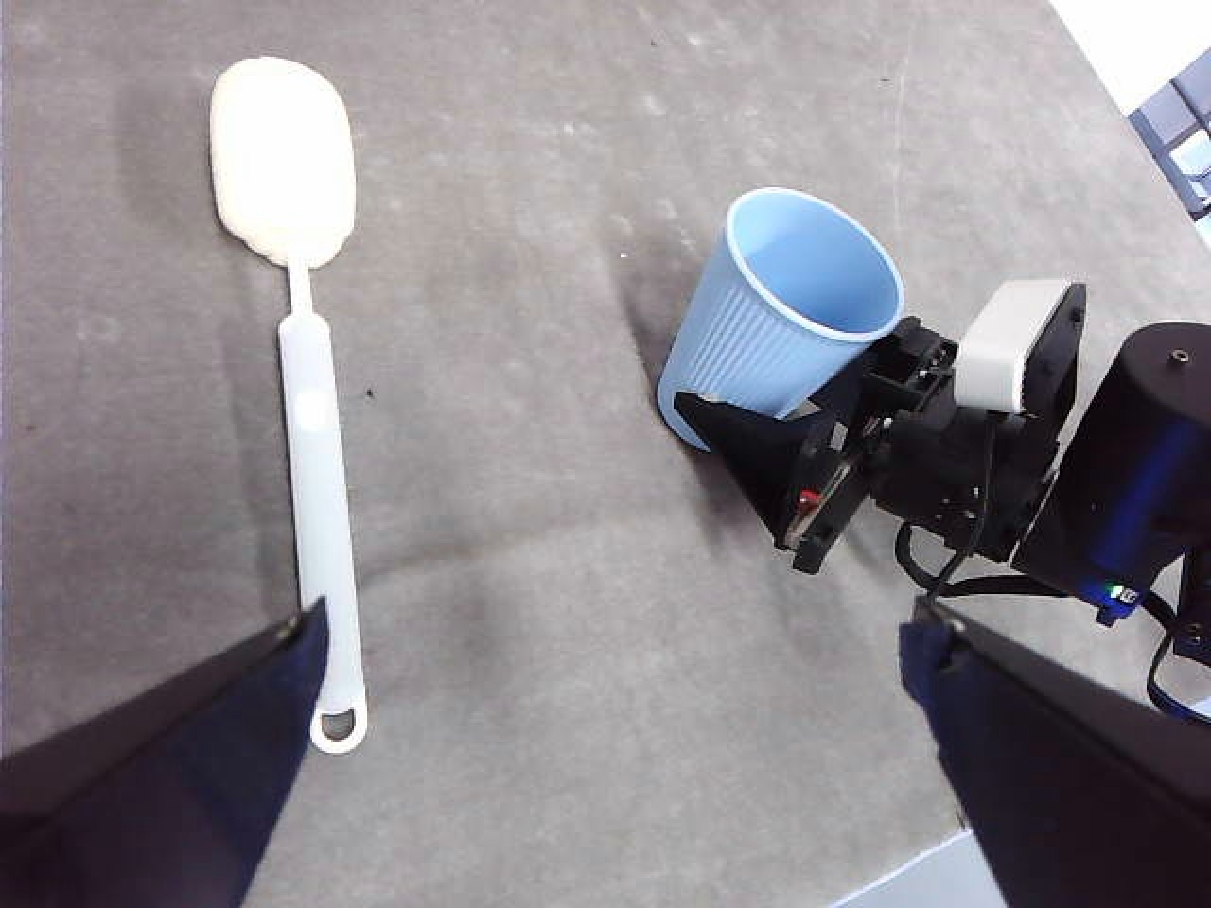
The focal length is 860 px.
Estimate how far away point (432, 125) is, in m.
0.449
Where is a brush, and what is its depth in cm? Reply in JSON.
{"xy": [313, 471], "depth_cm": 31.5}
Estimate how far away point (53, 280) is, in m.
0.322
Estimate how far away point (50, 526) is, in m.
0.283
